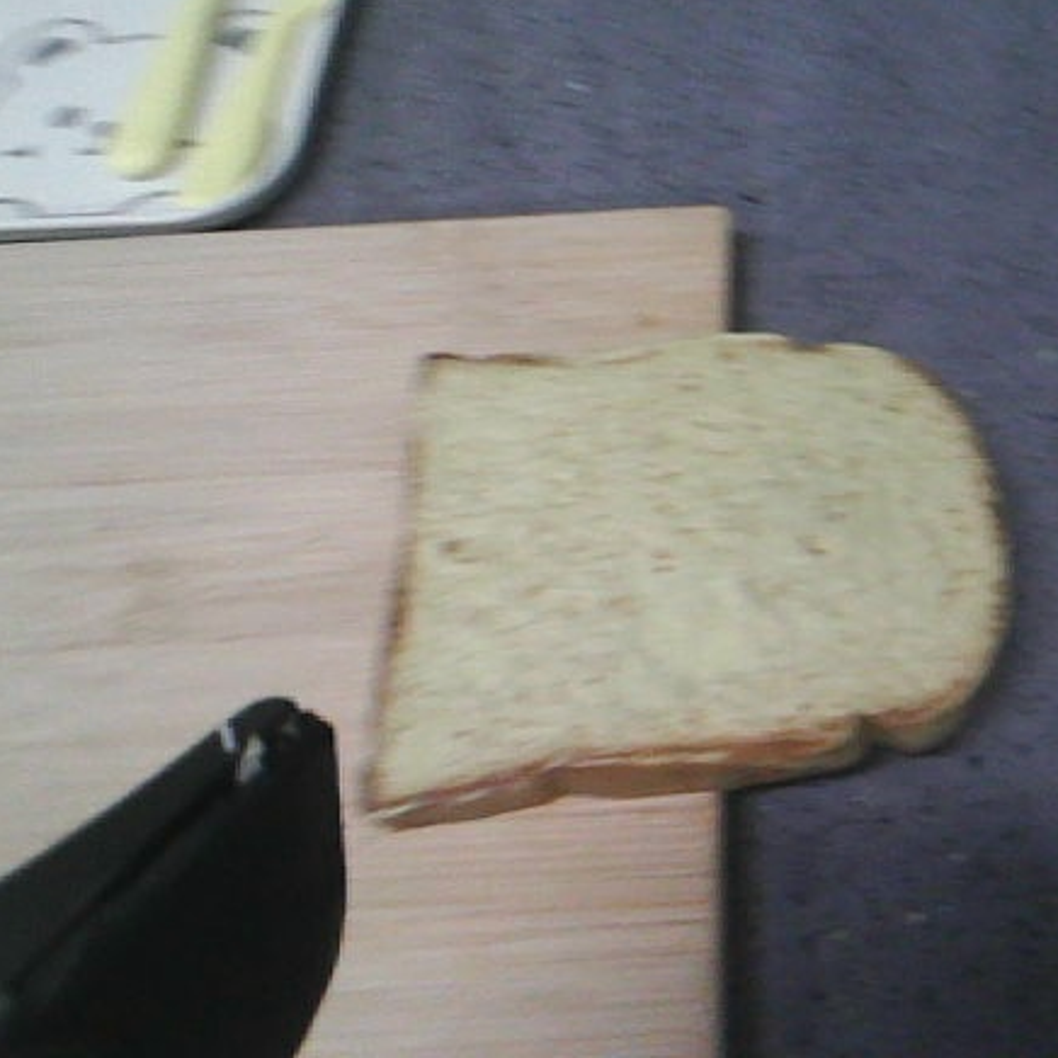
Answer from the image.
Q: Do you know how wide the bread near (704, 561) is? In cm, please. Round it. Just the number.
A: 14
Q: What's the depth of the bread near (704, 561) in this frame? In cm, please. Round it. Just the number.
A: 28
